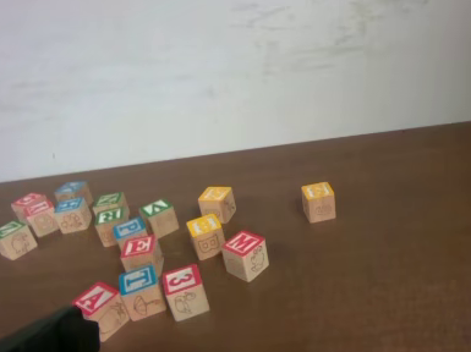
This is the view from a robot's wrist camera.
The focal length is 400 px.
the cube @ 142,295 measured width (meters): 0.03
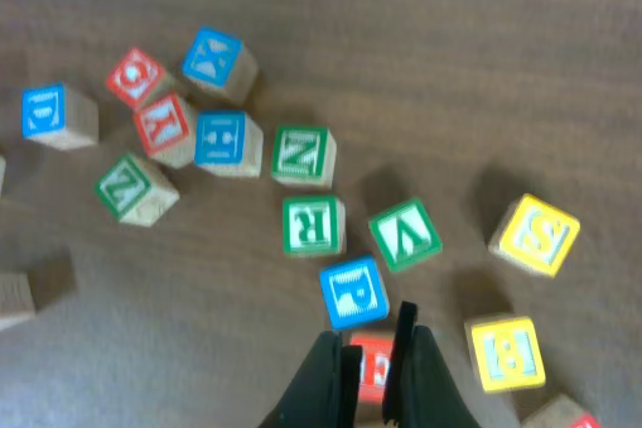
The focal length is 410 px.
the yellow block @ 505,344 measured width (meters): 0.03
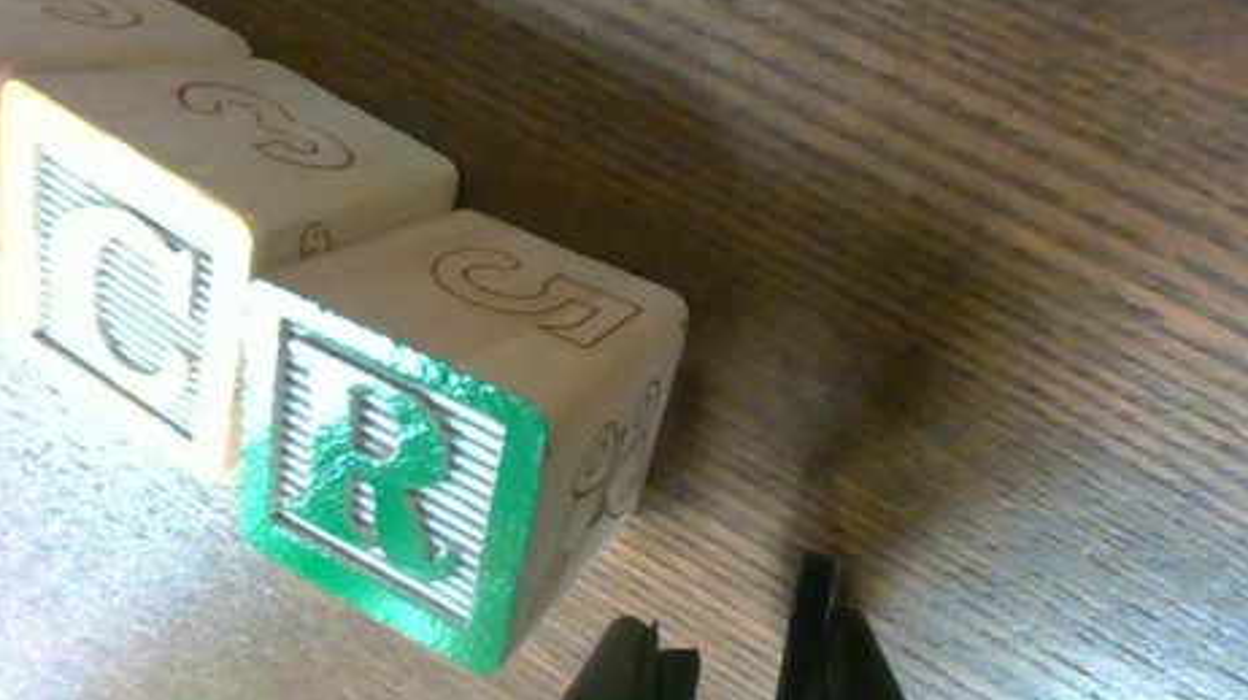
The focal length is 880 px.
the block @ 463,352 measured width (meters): 0.04
